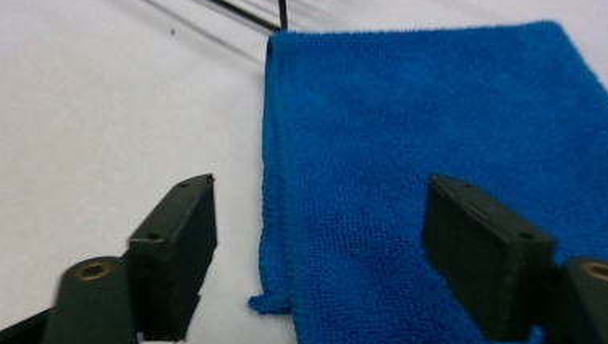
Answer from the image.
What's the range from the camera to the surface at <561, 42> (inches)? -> approximately 7.1 inches
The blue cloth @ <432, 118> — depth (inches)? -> approximately 6.4 inches
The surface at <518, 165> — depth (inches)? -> approximately 5.9 inches
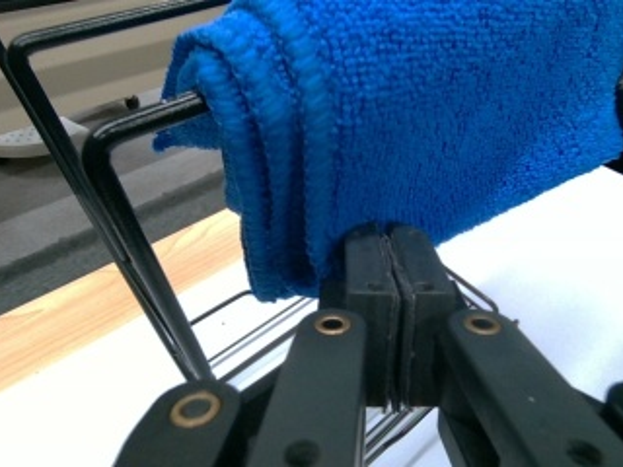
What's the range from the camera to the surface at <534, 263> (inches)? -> approximately 15.3 inches
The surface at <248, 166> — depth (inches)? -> approximately 3.7 inches
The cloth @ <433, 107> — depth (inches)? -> approximately 3.8 inches
